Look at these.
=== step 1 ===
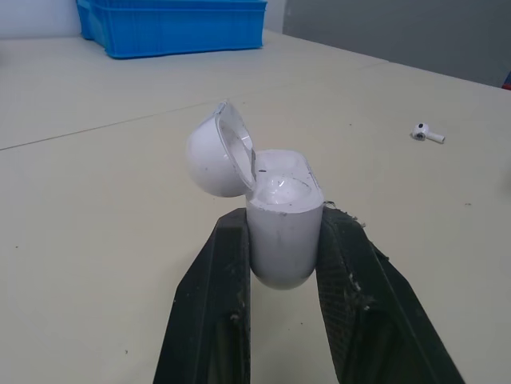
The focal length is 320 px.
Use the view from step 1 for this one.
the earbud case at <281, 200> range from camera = 7.7 centimetres
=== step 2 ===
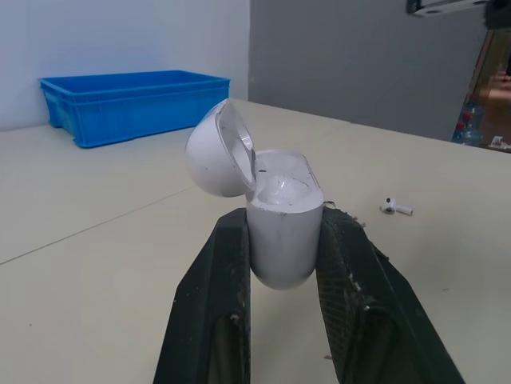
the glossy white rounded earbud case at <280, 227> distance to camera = 7.7 centimetres
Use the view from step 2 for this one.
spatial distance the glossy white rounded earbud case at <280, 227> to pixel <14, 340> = 19.1 centimetres
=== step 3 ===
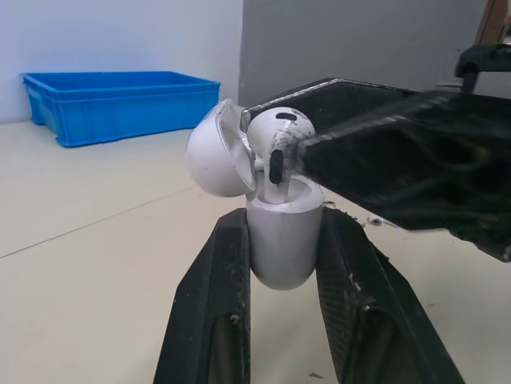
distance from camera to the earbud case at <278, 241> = 7.6 centimetres
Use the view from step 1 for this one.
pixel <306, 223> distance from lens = 7.6 centimetres
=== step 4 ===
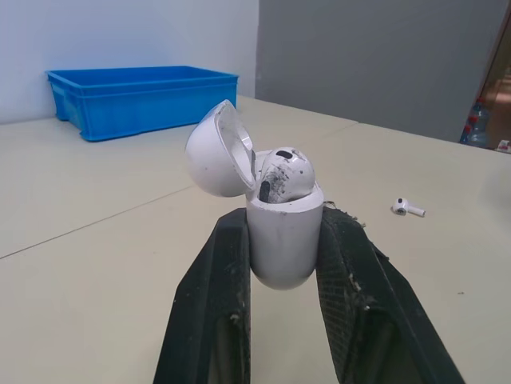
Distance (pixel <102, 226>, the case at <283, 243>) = 24.5 centimetres
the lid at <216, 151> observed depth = 7.1 centimetres
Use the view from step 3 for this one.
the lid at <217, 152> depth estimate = 6.8 centimetres
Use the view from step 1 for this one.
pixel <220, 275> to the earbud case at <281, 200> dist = 2.4 centimetres
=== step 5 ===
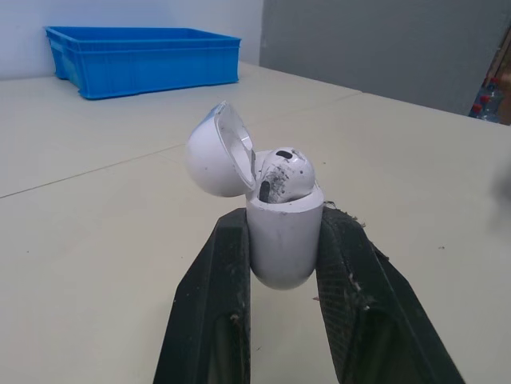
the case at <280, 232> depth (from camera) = 7.5 centimetres
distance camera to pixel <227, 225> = 7.7 centimetres
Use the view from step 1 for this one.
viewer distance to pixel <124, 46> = 47.1 centimetres
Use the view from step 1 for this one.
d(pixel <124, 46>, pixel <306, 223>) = 50.3 centimetres
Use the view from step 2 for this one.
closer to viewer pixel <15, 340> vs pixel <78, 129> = pixel <15, 340>
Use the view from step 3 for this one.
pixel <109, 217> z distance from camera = 29.9 centimetres
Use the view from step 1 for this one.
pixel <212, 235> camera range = 7.5 centimetres
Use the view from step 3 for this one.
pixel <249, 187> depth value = 7.2 centimetres
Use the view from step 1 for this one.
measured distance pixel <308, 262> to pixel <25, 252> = 15.0 centimetres
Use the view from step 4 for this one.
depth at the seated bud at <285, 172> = 7.5 centimetres
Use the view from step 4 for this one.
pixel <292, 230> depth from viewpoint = 7.5 centimetres
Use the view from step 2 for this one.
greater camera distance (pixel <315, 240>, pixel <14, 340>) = pixel <14, 340>
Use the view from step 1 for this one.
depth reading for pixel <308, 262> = 8.2 centimetres
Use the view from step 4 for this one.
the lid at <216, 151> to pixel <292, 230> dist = 2.6 centimetres
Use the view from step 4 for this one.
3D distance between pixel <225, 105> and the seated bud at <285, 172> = 2.4 centimetres
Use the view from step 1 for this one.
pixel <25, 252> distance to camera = 15.7 centimetres
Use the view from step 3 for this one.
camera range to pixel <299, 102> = 8.9 centimetres
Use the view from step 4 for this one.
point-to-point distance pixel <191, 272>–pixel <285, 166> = 3.2 centimetres
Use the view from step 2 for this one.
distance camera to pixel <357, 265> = 6.6 centimetres
